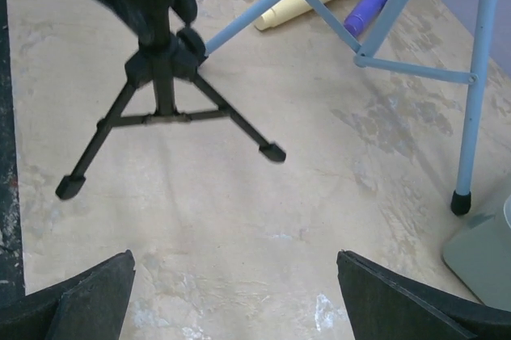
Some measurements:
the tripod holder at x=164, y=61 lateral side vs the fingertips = Left
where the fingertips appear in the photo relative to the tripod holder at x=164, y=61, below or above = Below
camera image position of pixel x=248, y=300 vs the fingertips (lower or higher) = Lower
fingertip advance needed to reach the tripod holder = 10 centimeters
